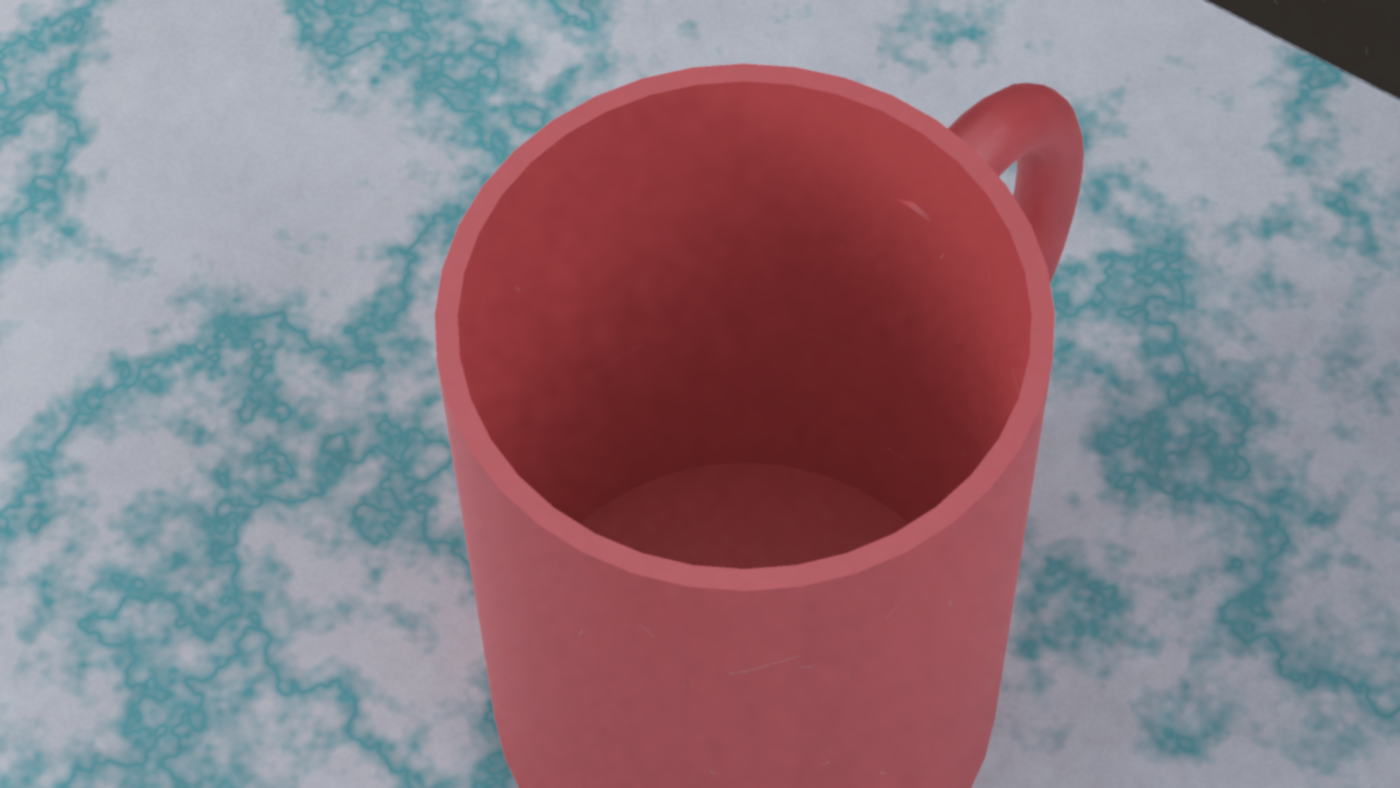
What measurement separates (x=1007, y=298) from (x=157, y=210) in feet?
0.608

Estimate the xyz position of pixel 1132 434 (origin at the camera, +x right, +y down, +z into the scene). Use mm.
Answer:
(72, 7, 526)

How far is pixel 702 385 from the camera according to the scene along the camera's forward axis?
49.7 centimetres

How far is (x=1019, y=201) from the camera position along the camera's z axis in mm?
481

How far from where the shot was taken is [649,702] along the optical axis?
0.422m

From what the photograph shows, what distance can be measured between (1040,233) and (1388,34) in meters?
0.242

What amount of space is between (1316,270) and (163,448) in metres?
0.198

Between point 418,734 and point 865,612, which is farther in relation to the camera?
point 418,734

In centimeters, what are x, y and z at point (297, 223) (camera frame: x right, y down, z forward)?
(-7.0, -3.0, 54.9)

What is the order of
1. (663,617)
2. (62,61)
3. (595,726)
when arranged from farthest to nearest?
(62,61)
(595,726)
(663,617)

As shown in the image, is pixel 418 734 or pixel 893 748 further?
pixel 418 734

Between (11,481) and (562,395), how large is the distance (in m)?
0.105

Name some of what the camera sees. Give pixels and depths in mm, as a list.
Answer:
- mug (752, 416): 506 mm

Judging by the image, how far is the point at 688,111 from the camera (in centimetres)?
43.3

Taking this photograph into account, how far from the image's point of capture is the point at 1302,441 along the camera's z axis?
52.5 cm

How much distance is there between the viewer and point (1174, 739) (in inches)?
19.60

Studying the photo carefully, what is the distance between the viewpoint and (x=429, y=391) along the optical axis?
20.94 inches

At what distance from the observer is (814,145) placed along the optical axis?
1.440 feet
